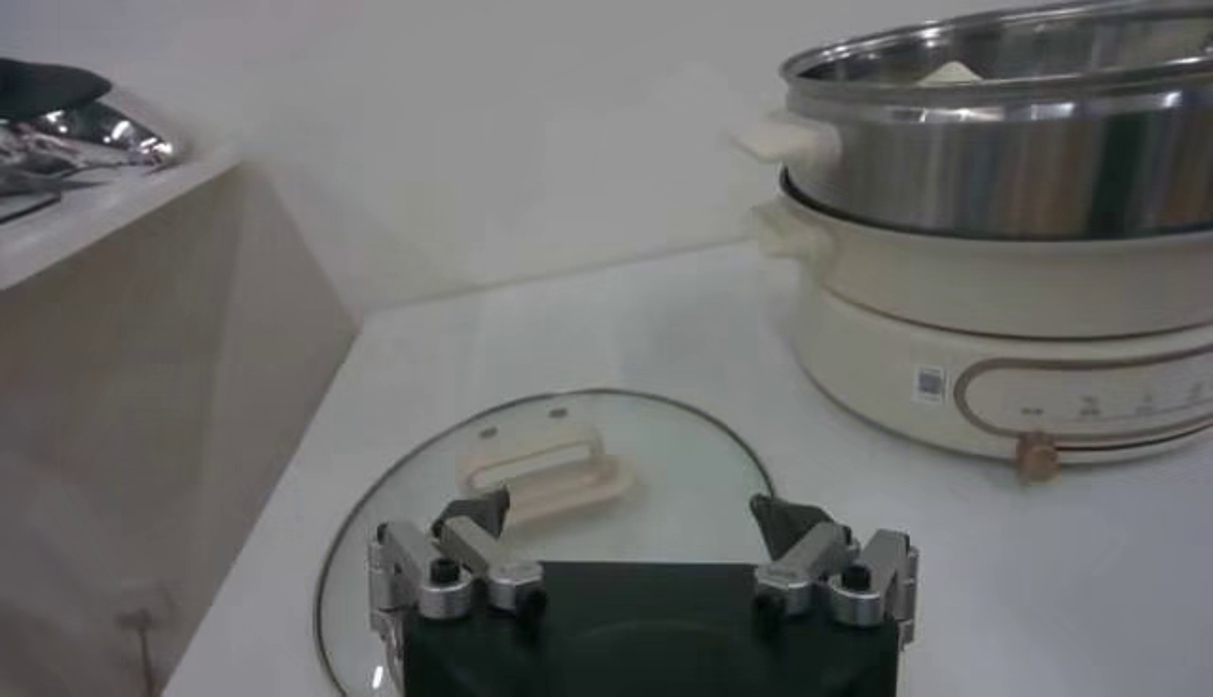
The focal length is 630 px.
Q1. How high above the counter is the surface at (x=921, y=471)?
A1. 0 mm.

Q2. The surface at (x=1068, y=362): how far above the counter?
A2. 78 mm.

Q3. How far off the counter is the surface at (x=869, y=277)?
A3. 112 mm.

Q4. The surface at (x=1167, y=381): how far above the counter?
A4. 63 mm.

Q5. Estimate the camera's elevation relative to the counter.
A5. 286 mm.

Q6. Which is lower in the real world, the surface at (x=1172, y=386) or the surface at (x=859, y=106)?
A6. The surface at (x=1172, y=386).

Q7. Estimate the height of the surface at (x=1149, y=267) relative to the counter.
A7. 130 mm.

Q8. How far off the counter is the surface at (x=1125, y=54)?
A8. 177 mm.

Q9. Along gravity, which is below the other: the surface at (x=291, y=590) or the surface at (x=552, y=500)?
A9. The surface at (x=291, y=590).

